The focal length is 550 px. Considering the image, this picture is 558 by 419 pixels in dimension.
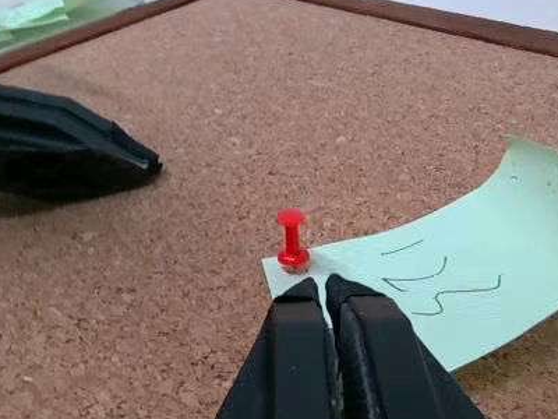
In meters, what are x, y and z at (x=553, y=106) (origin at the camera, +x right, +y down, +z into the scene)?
(0.091, -0.034, 0.186)

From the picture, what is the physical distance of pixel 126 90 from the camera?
0.236 meters

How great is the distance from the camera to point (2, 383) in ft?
0.381

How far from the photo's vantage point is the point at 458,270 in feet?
0.402

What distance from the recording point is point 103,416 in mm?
107

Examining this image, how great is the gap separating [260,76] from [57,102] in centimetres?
9.2

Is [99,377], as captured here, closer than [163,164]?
Yes

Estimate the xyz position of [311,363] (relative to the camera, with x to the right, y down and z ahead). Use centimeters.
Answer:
(0.4, 2.0, 7.1)

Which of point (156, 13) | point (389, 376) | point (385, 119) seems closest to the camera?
point (389, 376)

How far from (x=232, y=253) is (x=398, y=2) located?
0.627ft

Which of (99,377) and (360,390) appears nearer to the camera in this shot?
(360,390)

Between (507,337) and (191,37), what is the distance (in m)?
0.224

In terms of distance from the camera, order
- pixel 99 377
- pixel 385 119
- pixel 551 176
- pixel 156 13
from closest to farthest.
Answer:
pixel 99 377 → pixel 551 176 → pixel 385 119 → pixel 156 13

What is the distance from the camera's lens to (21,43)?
337 millimetres

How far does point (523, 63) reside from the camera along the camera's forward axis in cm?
21.4

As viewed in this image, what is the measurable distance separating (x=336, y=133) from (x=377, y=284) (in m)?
0.077

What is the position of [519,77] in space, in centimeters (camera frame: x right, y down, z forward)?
(8.8, -4.8, 20.5)

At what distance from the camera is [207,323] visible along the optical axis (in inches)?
4.86

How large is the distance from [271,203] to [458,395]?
0.096 metres

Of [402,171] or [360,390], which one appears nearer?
[360,390]

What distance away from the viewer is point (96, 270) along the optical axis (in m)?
0.143

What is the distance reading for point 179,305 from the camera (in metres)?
0.129

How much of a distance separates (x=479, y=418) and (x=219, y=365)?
60 mm
